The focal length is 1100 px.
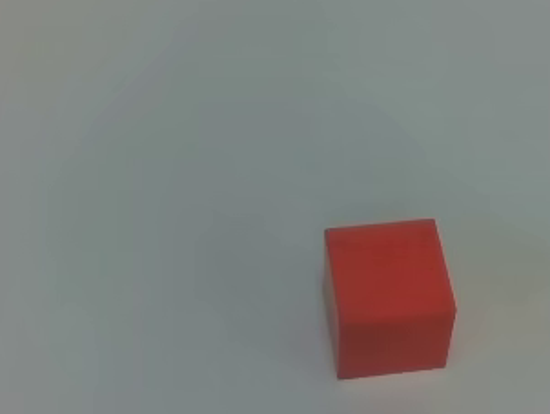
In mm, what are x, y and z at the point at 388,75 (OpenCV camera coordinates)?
(50, -57, 481)

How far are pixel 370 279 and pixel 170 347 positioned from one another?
80mm

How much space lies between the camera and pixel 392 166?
0.445m

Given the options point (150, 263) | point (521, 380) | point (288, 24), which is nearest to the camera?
point (521, 380)

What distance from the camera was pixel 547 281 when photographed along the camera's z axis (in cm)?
40.3

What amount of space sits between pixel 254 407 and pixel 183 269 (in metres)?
0.066

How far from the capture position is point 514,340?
15.20 inches

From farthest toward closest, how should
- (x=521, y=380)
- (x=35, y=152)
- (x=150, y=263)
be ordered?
(x=35, y=152) → (x=150, y=263) → (x=521, y=380)

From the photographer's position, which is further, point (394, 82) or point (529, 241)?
point (394, 82)

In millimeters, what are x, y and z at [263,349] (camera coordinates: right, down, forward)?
(-4, 50, 387)

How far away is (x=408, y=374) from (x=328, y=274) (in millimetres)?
47

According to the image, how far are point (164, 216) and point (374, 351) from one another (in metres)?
0.111

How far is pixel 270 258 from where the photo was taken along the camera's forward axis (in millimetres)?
414

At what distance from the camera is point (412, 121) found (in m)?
0.462

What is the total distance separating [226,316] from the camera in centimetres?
39.6

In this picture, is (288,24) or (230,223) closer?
(230,223)

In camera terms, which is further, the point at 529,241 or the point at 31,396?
the point at 529,241

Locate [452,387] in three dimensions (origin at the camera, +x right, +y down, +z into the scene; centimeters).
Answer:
(6.1, 6.2, 37.4)

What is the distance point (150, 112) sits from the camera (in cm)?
46.9

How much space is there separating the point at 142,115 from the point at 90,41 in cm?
5.5

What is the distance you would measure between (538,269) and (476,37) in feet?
0.437

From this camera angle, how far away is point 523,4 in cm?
51.1

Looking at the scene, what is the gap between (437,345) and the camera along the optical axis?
363 millimetres
